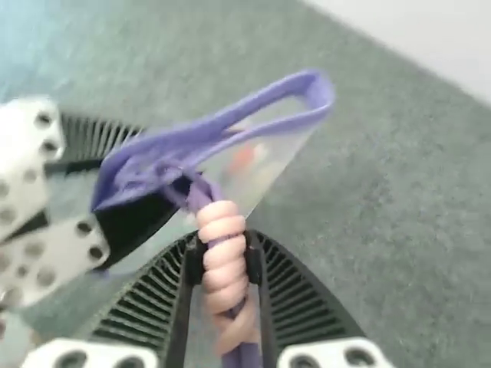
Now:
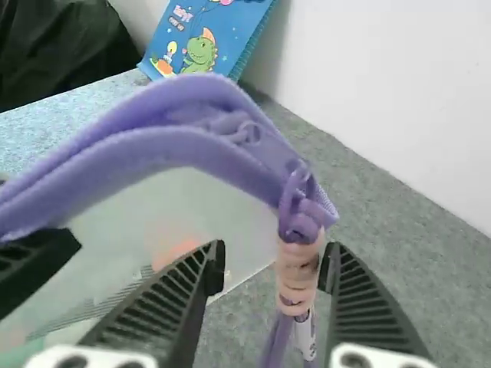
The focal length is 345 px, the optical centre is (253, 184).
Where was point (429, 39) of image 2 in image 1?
out of view
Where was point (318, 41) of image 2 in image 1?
out of view
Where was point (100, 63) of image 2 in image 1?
out of view
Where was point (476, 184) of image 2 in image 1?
[395, 13]
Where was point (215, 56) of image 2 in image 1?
out of view
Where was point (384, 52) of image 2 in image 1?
out of view
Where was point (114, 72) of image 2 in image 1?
out of view
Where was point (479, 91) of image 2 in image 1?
out of view
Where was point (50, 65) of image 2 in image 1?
out of view
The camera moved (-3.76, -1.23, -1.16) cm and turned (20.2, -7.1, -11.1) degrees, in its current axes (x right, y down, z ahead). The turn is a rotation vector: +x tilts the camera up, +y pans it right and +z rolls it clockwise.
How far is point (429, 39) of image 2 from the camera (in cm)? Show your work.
Same point in image 1: out of view, so can't triangulate
Depth by eye: about 41.1 cm
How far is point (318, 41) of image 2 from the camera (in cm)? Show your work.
Same point in image 1: out of view, so can't triangulate
Depth by eye: about 51.8 cm
